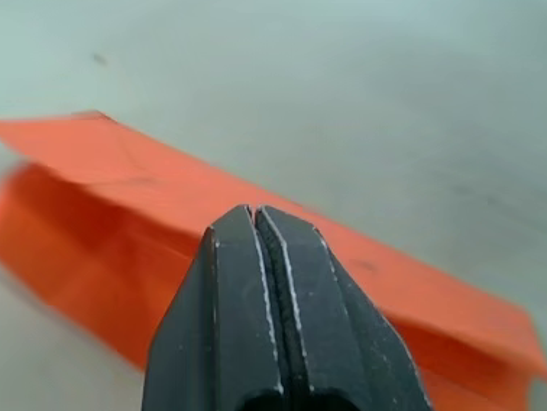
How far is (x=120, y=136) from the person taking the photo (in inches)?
6.82

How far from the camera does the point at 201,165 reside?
175 mm

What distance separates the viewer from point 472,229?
0.188 metres

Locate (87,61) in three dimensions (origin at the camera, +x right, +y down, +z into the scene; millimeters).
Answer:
(-69, -54, 205)

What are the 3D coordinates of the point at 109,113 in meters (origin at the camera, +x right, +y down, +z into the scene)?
(-0.054, -0.030, 0.183)

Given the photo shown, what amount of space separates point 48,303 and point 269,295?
0.276 ft

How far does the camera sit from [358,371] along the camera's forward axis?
0.207 feet

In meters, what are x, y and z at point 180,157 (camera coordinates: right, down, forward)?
(-0.029, -0.015, 0.176)

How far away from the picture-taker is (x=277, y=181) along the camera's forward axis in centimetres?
18.1

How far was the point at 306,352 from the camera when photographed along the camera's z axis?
0.062 meters

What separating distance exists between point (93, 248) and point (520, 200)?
142 mm

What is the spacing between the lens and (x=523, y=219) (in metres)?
0.196

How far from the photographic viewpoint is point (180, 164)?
17.4 centimetres

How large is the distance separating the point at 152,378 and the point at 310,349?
18 mm

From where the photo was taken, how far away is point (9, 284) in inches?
5.26
